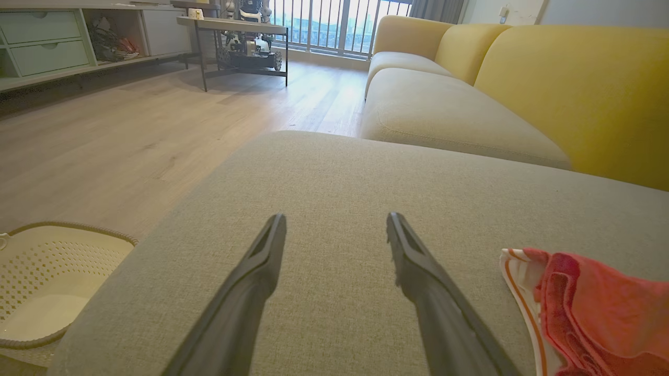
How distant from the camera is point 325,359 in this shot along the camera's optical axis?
175 millimetres

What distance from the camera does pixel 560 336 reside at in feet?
0.57

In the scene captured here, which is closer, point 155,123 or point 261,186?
point 261,186

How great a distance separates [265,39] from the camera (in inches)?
110.08

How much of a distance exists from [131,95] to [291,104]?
1.06m

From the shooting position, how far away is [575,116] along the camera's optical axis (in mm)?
731

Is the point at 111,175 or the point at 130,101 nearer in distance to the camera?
the point at 111,175

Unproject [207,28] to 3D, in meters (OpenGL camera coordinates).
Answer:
(-0.874, 1.181, -1.717)

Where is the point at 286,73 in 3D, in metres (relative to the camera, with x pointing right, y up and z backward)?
(-0.438, 1.149, -2.320)

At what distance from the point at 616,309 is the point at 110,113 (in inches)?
77.39

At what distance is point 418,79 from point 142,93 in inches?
70.84

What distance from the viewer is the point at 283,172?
1.174ft

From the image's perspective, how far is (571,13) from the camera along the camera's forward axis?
1.24 m

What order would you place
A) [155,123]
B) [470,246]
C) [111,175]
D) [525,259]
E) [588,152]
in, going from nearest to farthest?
[525,259] → [470,246] → [588,152] → [111,175] → [155,123]

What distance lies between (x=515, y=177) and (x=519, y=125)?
1.716ft

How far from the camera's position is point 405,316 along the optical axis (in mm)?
201

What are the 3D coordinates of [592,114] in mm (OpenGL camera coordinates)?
(713, 235, -672)

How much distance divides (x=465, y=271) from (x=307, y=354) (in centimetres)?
16.0

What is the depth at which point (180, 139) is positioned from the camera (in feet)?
4.03

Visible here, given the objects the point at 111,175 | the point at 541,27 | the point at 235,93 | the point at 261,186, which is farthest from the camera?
the point at 235,93

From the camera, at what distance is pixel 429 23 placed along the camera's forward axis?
2.42 meters

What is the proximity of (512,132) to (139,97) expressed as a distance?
6.782 ft

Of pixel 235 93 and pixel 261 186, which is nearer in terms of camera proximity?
pixel 261 186
